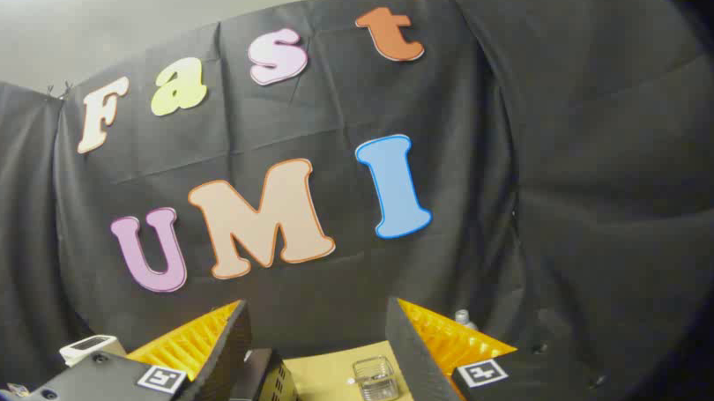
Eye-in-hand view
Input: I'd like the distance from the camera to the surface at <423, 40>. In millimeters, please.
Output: 834 mm
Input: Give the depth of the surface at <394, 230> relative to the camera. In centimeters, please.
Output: 76.2 cm
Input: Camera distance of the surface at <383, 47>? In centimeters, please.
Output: 82.2 cm
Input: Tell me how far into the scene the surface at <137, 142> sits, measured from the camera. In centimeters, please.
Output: 73.9 cm
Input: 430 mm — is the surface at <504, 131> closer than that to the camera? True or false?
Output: false
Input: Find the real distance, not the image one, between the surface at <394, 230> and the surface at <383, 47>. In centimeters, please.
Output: 66.6 cm
